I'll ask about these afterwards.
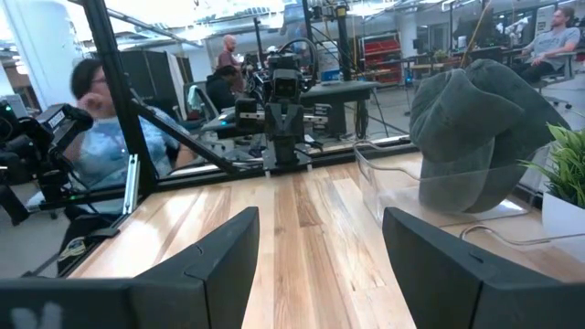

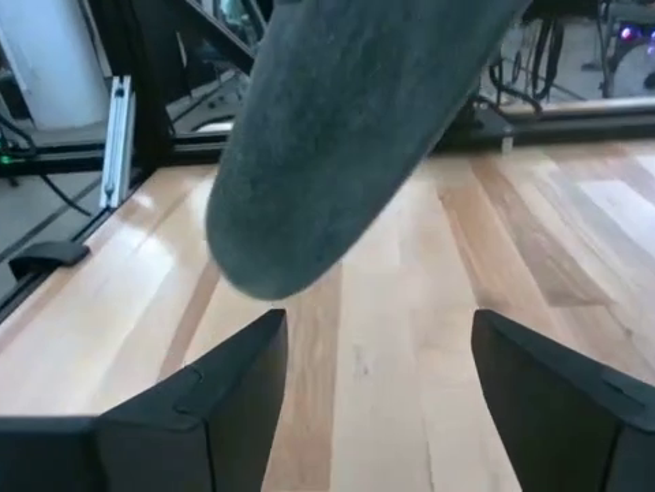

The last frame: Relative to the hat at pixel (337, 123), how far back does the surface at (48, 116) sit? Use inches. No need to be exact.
Approx. 132 in
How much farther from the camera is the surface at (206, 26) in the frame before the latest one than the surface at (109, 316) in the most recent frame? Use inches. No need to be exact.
149 in
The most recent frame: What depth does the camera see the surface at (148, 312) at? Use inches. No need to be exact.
Approx. 12 in
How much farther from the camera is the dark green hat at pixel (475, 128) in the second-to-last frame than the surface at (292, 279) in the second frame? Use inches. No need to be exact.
11 in
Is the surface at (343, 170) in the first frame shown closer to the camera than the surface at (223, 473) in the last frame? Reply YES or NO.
NO
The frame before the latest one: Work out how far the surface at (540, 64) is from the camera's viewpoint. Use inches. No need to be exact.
Approx. 165 in
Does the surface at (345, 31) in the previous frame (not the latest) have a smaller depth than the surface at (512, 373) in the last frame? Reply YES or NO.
NO
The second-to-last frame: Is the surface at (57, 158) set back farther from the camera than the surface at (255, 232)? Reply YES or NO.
YES
